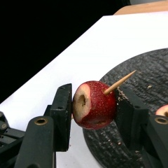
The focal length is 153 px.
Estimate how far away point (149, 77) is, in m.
0.24
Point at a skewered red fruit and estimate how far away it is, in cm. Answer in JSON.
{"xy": [94, 104], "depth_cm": 8.4}
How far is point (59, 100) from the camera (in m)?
0.08
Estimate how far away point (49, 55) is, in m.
1.01
